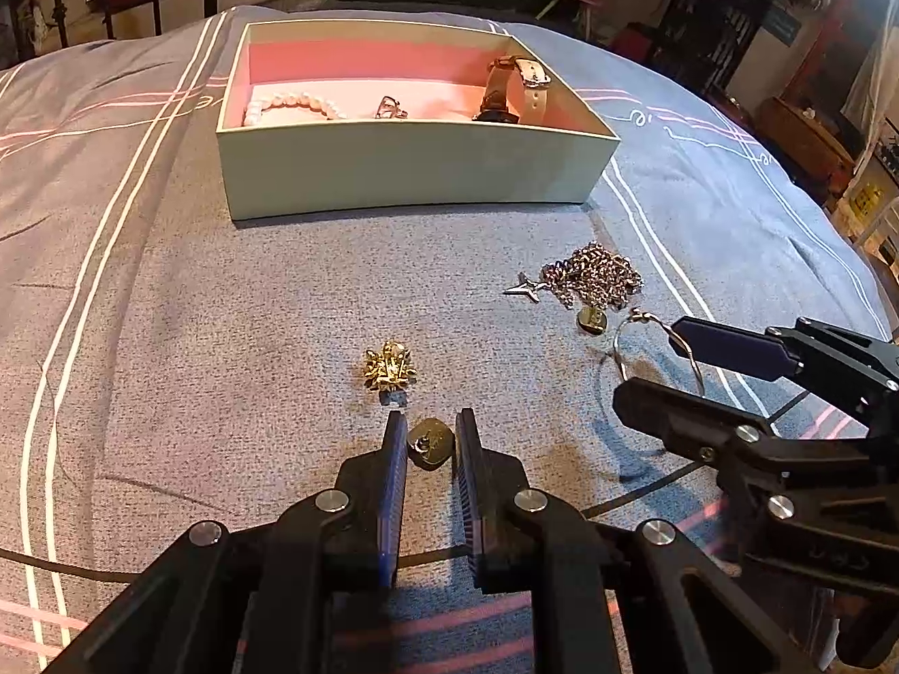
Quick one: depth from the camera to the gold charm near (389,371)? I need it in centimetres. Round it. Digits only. 14
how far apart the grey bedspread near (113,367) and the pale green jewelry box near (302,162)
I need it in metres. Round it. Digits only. 0.11
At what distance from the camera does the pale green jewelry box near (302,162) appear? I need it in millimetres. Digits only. 159
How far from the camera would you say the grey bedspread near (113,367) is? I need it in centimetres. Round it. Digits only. 12
